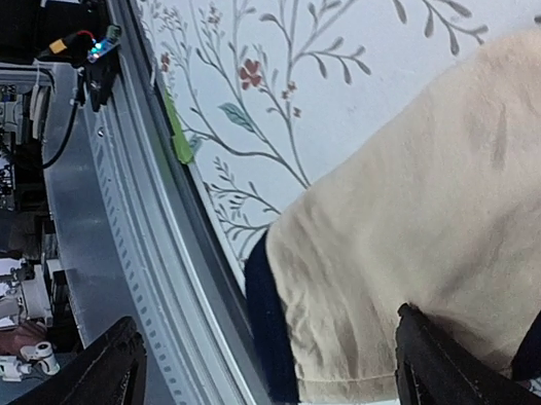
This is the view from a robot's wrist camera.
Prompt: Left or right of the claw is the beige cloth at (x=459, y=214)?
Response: Right.

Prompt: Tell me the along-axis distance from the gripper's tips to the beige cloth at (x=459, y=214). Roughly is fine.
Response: 5 mm.

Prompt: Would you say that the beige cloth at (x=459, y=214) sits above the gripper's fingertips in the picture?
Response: Yes.

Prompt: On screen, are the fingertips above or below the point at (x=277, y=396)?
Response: Above.

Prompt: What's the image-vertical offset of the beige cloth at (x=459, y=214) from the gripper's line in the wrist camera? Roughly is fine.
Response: Up: 38 mm.

